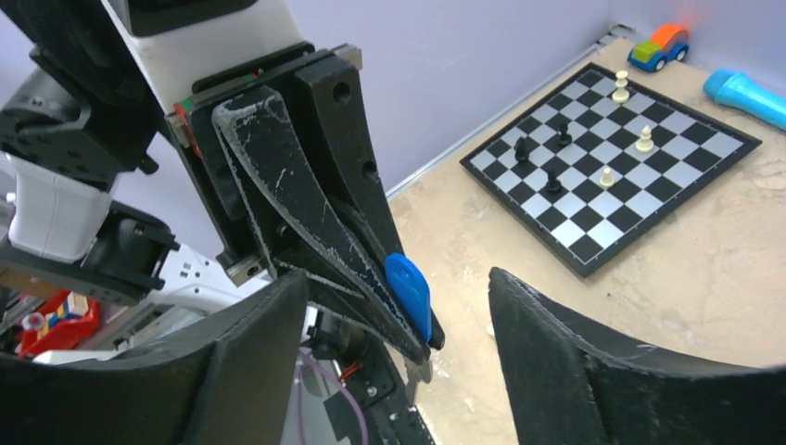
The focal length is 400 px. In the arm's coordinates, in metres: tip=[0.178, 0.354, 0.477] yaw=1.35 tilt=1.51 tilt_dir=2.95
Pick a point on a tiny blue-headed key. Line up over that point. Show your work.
Tiny blue-headed key: pixel (408, 283)
Where the gripper would land: (411, 317)
Offset right in the picture ≈ 0.005 m
Offset up in the picture ≈ 0.006 m
Picture right, in the arm's axes = (cos(yaw), sin(yaw)) = (cos(1.35), sin(1.35)) = (0.219, 0.976)
Picture up, in the arm's axes = (-sin(yaw), cos(yaw)) = (-0.976, 0.219)
Move = offset right * picture right + offset up * picture up = 0.005 * (0.219, 0.976) + 0.006 * (-0.976, 0.219) = (-0.005, 0.006) m
Goal = tip + move = (0.178, 0.354) + (-0.005, 0.006) = (0.173, 0.360) m
Length of the move = sqrt((-0.005)^2 + 0.006^2) = 0.008 m
Lined up before the move (within 0.02 m)? 0.008 < 0.02, so yes
